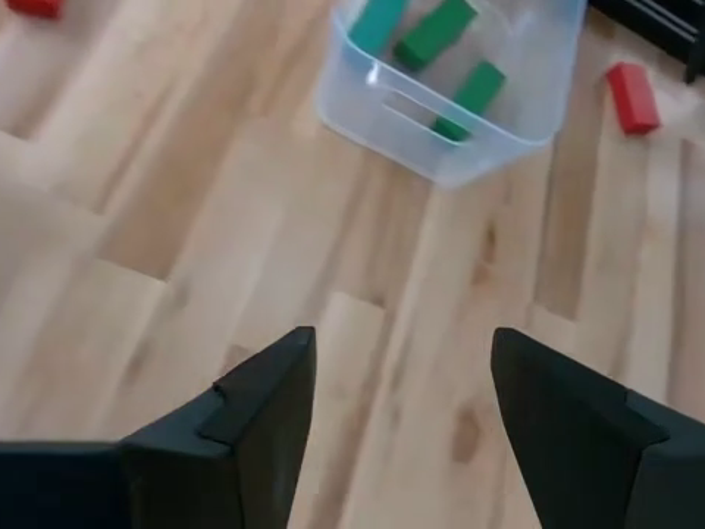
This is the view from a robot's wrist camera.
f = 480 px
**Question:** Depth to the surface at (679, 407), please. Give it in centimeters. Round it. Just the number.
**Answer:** 34

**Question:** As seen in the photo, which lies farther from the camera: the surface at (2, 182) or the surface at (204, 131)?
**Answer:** surface at (204, 131)

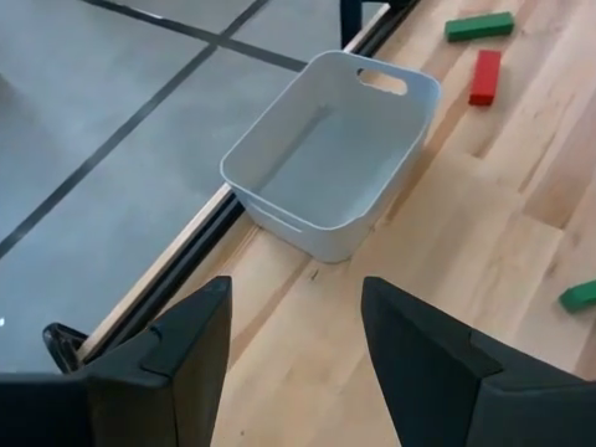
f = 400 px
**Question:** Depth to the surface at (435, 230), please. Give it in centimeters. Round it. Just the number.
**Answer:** 39

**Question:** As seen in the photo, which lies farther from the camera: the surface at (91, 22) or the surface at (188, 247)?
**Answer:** surface at (91, 22)

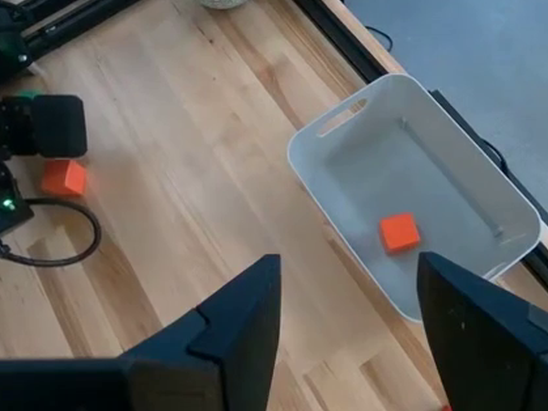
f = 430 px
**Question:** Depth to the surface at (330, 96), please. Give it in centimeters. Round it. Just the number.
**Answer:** 48

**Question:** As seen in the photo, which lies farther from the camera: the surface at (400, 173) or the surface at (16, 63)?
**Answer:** surface at (16, 63)

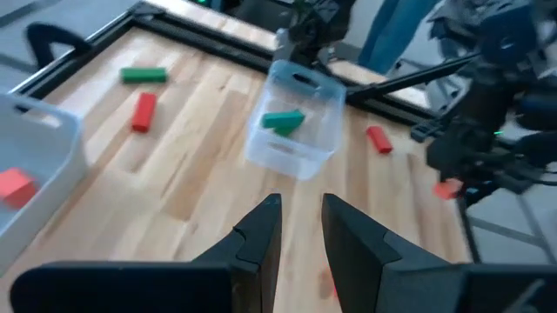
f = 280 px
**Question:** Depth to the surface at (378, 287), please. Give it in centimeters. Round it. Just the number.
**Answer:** 6

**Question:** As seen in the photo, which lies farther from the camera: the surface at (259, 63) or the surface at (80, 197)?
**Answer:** surface at (259, 63)

